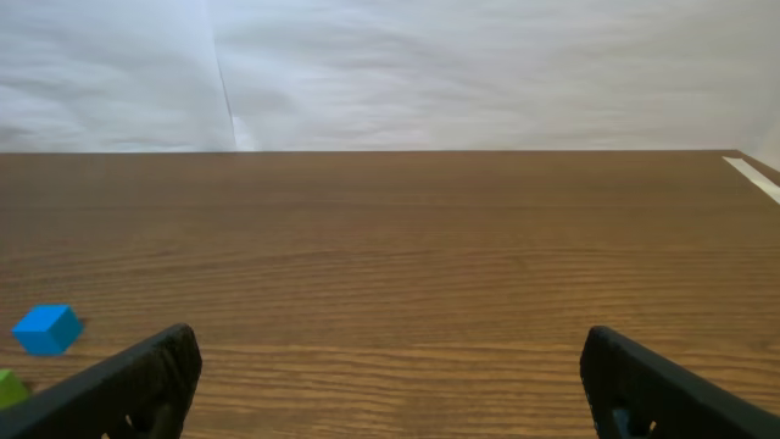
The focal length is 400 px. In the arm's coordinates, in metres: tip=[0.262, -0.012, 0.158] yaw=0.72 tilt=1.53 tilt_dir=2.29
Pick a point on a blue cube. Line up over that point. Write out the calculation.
Blue cube: pixel (46, 331)
Going straight down, the gripper lands: below the picture
Offset right in the picture ≈ -0.257 m
Offset up in the picture ≈ 0.138 m
Picture right, in the arm's axes = (cos(yaw), sin(yaw)) = (cos(0.72), sin(0.72)) = (0.752, 0.659)
Picture up, in the arm's axes = (-sin(yaw), cos(yaw)) = (-0.659, 0.752)
Move = offset right * picture right + offset up * picture up = -0.257 * (0.752, 0.659) + 0.138 * (-0.659, 0.752) = (-0.284, -0.066) m
New position = tip + move = (0.262, -0.012) + (-0.284, -0.066) = (-0.022, -0.078) m
Distance to move = sqrt((-0.284)^2 + (-0.066)^2) = 0.292 m
Lined up before moving (within 0.02 m)? 0.292 >= 0.02, so no
